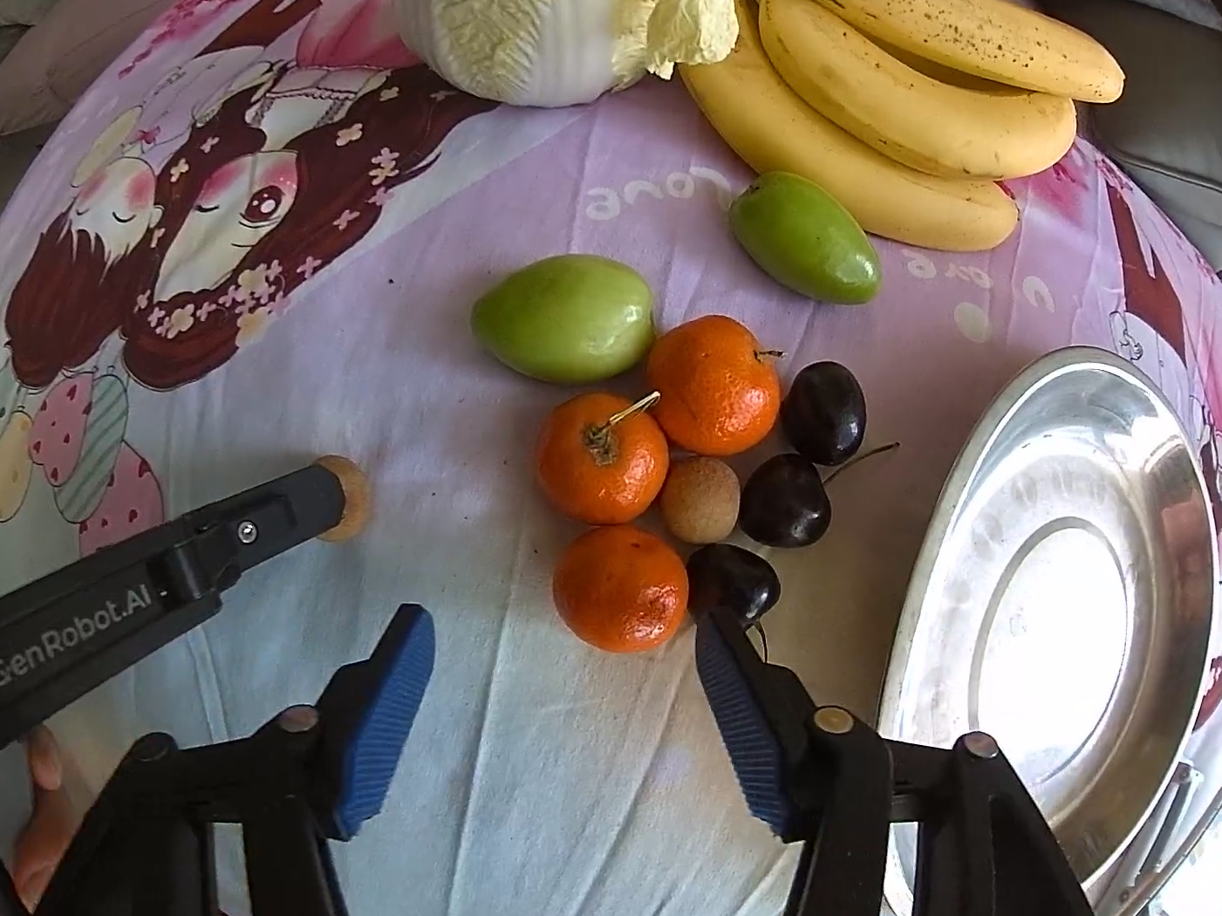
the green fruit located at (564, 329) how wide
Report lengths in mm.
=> Best guess: 38 millimetres.
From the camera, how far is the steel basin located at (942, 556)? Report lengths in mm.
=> It's about 121 millimetres away.
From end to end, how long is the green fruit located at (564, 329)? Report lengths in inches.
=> I'd put the green fruit located at (564, 329) at 2.2 inches.
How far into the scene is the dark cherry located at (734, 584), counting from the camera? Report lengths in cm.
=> That's 13.9 centimetres.
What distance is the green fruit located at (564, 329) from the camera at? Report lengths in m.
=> Looks like 0.144 metres.
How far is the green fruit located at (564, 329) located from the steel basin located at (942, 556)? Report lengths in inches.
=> 4.9 inches
